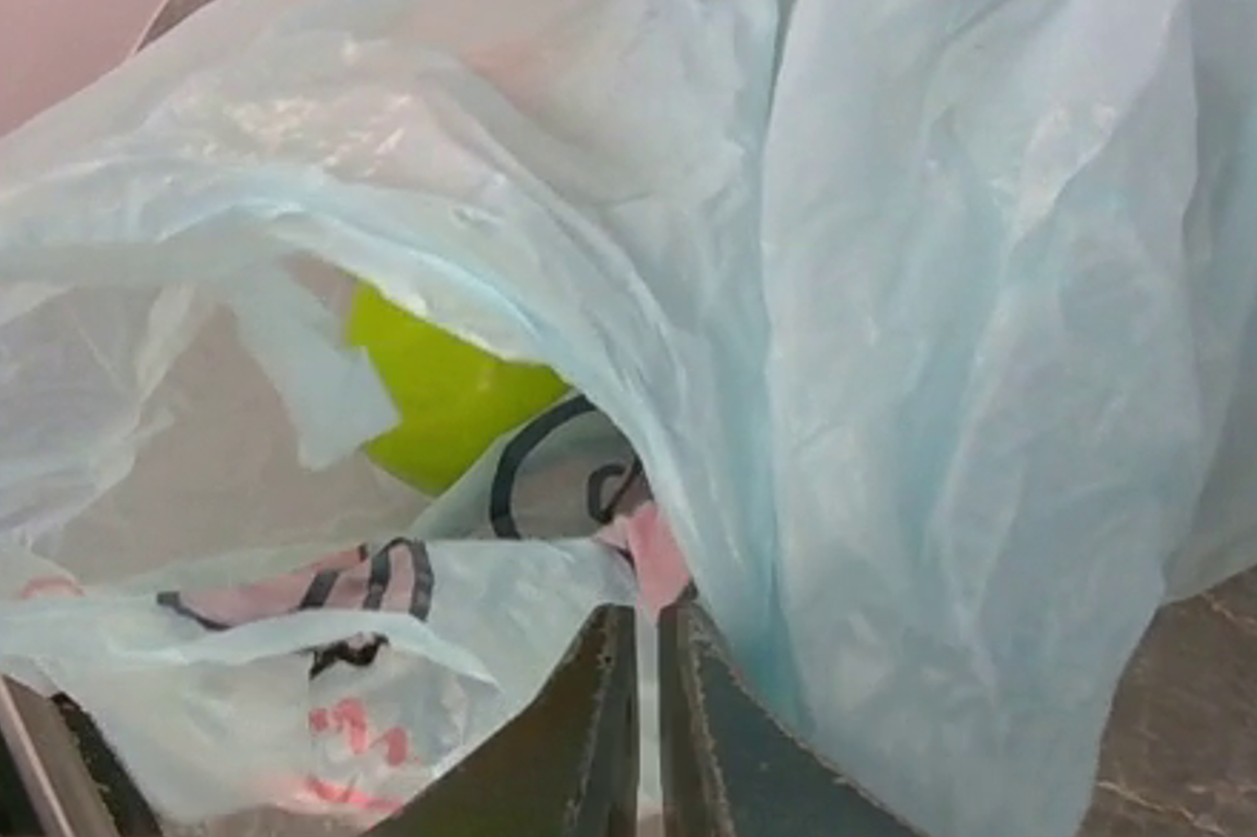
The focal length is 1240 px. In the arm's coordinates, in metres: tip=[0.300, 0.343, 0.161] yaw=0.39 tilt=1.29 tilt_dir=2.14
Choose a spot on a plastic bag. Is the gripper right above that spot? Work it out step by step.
Plastic bag: pixel (989, 138)
Spot straight below the gripper: (1002, 769)
Offset right in the image: about 0.048 m
Offset up in the image: about 0.048 m
Image right, in the arm's axes = (cos(yaw), sin(yaw)) = (cos(0.39), sin(0.39)) = (0.925, 0.380)
Image up, in the arm's axes = (-sin(yaw), cos(yaw)) = (-0.380, 0.925)
Move = offset right * image right + offset up * image up = 0.048 * (0.925, 0.380) + 0.048 * (-0.380, 0.925) = (0.026, 0.063) m
Target = tip + move = (0.300, 0.343) + (0.026, 0.063) = (0.326, 0.406) m
Length of the move = sqrt(0.026^2 + 0.063^2) = 0.068 m
Lined up (within 0.02 m)? 0.068 >= 0.02, so no
